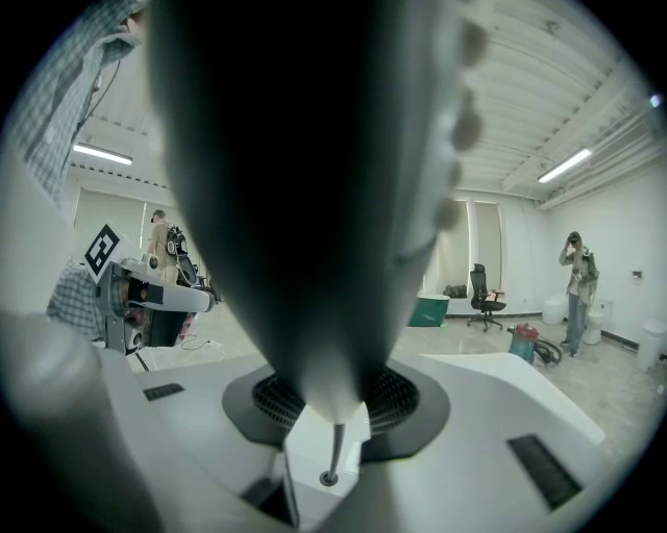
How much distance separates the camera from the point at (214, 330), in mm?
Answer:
2245
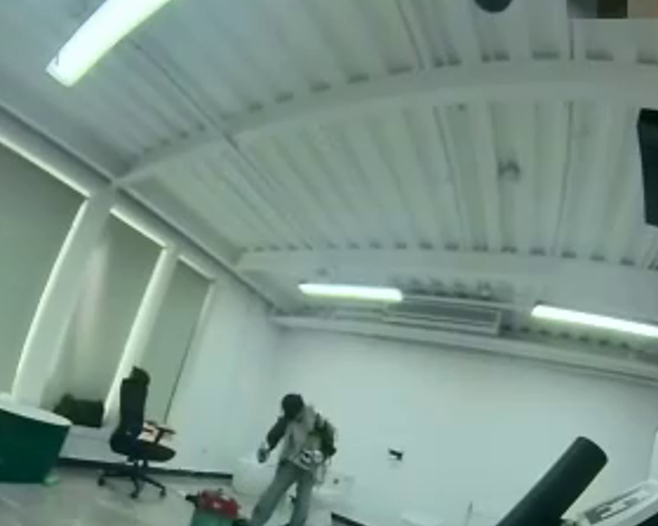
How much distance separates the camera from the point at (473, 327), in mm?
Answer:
4181
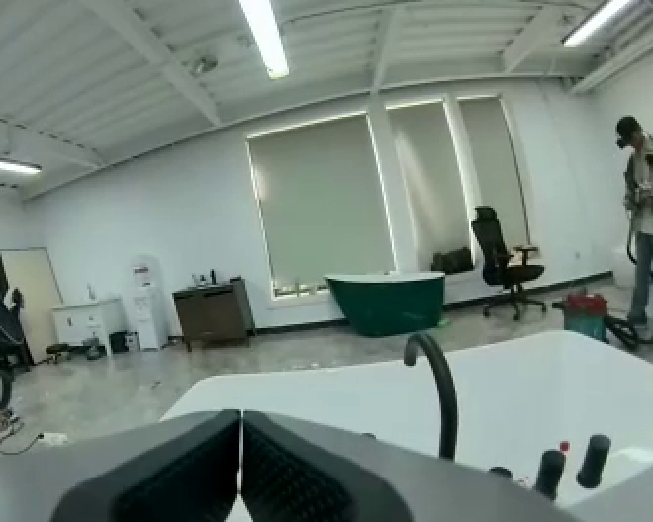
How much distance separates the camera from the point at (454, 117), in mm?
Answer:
3995
